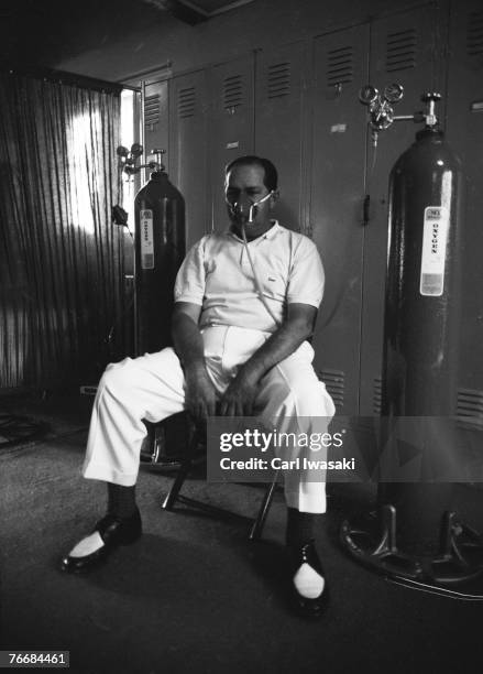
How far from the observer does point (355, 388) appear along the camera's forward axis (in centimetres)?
280

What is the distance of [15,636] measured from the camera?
138 cm

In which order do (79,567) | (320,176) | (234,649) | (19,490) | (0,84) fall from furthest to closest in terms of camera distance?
(0,84), (320,176), (19,490), (79,567), (234,649)

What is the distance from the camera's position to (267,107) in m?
2.96

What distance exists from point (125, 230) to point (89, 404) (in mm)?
1399

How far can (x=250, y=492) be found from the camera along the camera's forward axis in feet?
7.80

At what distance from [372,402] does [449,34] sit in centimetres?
181

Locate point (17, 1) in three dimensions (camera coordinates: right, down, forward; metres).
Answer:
(-1.89, -2.81, 4.29)

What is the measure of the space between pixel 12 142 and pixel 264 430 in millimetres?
2827

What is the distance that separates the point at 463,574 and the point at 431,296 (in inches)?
35.7

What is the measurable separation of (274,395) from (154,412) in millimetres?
448

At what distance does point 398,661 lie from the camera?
1.32 meters

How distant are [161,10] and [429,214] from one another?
2.79 metres

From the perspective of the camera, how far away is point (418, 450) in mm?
1742

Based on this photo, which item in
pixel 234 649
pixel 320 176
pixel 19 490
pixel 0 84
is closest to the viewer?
pixel 234 649

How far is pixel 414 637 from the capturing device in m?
1.41

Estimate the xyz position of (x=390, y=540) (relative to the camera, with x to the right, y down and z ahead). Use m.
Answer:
(0.51, 0.70, 1.77)

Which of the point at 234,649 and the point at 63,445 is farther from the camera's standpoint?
the point at 63,445

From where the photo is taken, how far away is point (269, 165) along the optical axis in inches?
85.8

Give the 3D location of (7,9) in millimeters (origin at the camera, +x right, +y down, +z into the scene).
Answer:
(-2017, -2818, 4398)

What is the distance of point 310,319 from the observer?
6.73ft

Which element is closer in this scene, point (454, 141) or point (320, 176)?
point (454, 141)

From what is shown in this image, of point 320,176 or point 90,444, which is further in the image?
point 320,176
